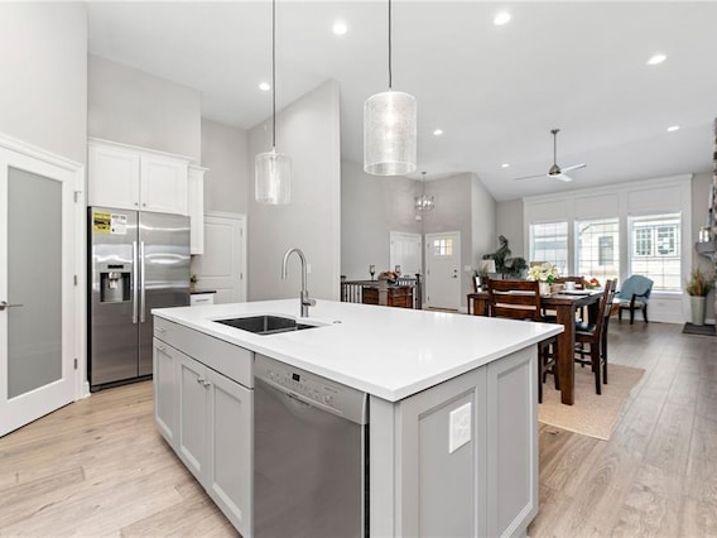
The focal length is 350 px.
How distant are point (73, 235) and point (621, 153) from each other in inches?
337

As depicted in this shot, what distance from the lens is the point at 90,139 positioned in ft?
10.6

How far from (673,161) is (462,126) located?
427 centimetres

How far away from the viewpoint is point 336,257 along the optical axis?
411 centimetres

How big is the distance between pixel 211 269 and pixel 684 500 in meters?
5.17

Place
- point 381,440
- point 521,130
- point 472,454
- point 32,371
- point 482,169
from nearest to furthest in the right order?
point 381,440
point 472,454
point 32,371
point 521,130
point 482,169

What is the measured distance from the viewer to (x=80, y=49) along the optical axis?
305 cm

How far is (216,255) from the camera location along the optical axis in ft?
17.0

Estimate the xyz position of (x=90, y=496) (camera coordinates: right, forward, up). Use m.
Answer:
(-1.36, 1.72, -1.15)

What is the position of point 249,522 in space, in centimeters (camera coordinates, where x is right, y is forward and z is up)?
(-42, 134, -98)

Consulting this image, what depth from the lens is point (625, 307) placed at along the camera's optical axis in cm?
720

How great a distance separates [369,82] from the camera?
14.2ft

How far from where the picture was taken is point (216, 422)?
60.0 inches

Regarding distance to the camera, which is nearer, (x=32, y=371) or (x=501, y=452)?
(x=501, y=452)

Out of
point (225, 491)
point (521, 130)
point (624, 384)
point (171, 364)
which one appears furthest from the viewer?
point (521, 130)

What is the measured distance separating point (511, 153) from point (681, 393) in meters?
5.09

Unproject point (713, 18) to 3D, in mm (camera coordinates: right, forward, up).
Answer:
(3154, 3257, 2229)

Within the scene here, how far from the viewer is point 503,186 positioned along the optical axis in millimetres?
8734

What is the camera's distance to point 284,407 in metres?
1.17

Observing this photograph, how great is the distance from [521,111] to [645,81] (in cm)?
136

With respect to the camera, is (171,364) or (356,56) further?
(356,56)

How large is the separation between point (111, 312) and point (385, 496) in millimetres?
3397

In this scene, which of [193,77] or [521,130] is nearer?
[193,77]
